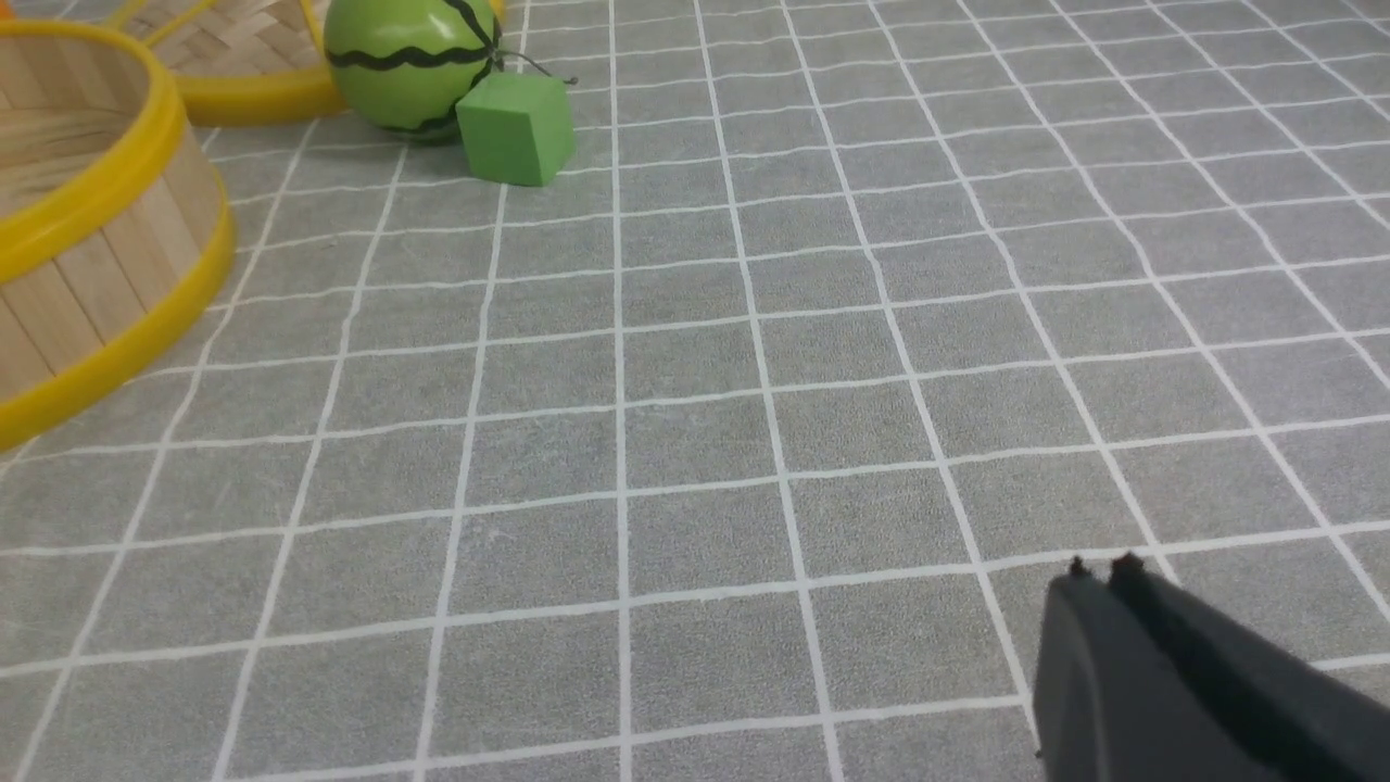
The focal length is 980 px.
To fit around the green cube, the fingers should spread 1.9in.
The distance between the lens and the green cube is 16.0in.
